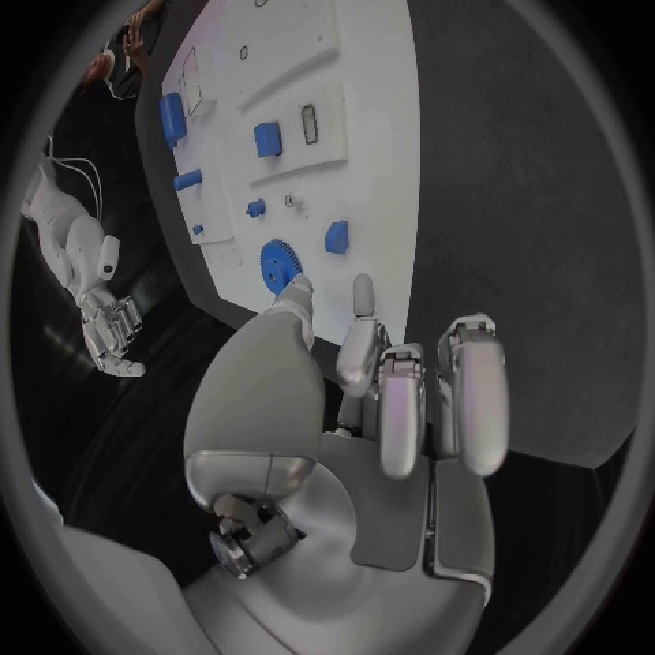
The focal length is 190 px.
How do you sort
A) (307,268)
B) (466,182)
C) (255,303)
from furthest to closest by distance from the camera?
(255,303) > (307,268) > (466,182)

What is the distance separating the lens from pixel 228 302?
35.6cm

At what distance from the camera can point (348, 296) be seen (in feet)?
0.613

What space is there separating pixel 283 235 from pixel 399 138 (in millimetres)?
137

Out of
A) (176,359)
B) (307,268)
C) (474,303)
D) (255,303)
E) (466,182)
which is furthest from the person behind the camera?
(176,359)

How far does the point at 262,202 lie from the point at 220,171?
0.082 metres

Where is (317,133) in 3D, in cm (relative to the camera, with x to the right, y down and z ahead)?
(-1.0, -11.6, 10.8)

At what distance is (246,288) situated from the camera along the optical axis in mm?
285

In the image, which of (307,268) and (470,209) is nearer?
(470,209)

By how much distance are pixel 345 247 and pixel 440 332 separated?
4.05 inches

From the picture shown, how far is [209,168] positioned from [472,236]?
28.6 cm

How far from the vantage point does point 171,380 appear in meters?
0.637

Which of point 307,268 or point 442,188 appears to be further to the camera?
point 307,268

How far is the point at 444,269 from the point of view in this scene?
124mm

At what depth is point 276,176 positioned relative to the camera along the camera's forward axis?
153mm

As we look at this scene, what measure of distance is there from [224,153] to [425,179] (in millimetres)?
216

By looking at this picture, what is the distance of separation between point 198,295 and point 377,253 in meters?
0.520

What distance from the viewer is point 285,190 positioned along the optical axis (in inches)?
6.17

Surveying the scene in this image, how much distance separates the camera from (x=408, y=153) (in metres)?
0.095

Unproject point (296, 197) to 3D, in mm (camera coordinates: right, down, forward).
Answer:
(-31, -98, 155)

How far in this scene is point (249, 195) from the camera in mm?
180

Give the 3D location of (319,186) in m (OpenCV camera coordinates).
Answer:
(-0.009, -0.096, 0.140)

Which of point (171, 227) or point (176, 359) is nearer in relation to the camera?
point (171, 227)
